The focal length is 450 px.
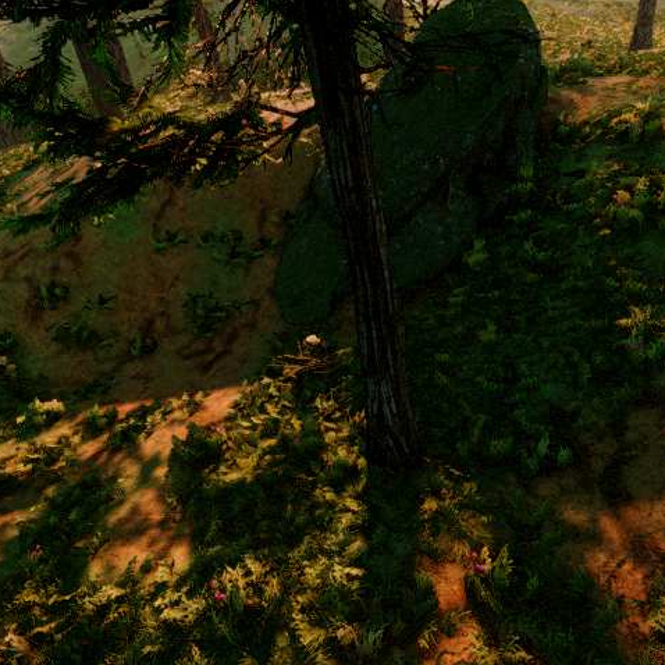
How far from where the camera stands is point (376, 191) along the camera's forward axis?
13.4 ft

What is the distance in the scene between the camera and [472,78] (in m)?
7.65

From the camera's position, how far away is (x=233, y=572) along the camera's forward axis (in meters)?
3.99

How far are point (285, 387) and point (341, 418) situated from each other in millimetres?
1411

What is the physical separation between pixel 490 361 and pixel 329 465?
105 inches

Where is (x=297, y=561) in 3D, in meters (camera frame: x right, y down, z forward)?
(-0.35, 2.28, 4.30)

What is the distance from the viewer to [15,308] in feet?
31.9

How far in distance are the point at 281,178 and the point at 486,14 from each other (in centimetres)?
481

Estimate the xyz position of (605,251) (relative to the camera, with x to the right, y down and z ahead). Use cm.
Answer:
(381, -112, 632)

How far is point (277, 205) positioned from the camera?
10.0m

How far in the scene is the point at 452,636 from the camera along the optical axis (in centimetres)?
343

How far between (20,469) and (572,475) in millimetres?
7234

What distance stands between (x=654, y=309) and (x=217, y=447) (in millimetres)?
5807

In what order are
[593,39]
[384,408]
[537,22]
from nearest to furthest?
1. [384,408]
2. [593,39]
3. [537,22]

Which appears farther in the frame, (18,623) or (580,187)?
(580,187)

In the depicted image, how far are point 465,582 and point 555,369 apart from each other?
3070 millimetres

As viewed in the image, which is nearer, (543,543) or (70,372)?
(543,543)

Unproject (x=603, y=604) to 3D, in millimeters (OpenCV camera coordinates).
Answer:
(2087, 2104, 3358)

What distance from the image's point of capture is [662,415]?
15.3 feet

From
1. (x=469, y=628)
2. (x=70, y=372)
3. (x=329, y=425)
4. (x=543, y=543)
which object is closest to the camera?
(x=469, y=628)

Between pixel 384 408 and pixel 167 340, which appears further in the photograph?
pixel 167 340

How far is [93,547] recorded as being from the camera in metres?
4.74

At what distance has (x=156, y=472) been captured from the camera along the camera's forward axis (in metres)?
5.91
